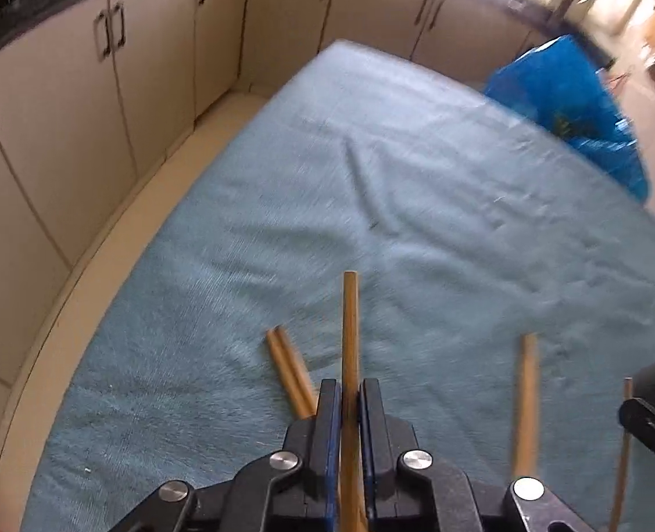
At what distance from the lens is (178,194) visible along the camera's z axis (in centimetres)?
117.5

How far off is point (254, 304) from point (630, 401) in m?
0.238

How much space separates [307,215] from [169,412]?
0.524ft

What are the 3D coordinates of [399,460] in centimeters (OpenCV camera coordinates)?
(1.6, 4.5, 7.2)

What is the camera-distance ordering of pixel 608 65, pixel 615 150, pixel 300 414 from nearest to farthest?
1. pixel 300 414
2. pixel 615 150
3. pixel 608 65

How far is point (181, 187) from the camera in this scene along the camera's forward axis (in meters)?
1.200

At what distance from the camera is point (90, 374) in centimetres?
16.3

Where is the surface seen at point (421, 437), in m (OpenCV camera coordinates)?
(0.053, 0.098, 0.184)

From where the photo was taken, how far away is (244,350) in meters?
0.193

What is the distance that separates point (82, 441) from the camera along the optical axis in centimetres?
14.2

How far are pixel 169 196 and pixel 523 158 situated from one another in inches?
44.35

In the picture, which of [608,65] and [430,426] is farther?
[608,65]

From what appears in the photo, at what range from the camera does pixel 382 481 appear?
69 millimetres

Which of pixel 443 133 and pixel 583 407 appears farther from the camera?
pixel 443 133

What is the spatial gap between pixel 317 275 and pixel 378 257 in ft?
0.154

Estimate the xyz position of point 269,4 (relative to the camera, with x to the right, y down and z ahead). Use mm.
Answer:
(-253, -1086, 1175)

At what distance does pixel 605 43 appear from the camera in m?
0.919

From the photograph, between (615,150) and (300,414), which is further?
(615,150)

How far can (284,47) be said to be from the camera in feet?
4.389

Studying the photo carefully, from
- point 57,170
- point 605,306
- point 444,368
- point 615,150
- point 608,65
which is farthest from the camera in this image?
point 608,65

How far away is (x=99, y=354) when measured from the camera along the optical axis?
170 millimetres

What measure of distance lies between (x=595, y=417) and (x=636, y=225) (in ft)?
1.188

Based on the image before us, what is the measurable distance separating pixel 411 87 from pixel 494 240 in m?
0.242
